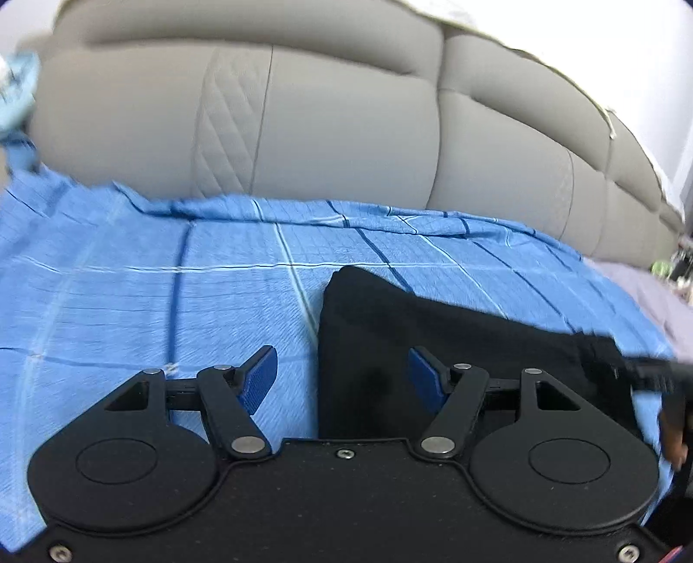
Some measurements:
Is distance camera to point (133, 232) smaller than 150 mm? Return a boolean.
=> false
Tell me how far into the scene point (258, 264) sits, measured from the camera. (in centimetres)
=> Close to 29.4 cm.
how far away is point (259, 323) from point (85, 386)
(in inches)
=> Estimated: 5.4 in.
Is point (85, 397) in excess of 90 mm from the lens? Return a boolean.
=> true
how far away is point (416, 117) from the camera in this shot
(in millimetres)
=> About 463 mm.
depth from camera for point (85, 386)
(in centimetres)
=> Close to 14.1 cm.
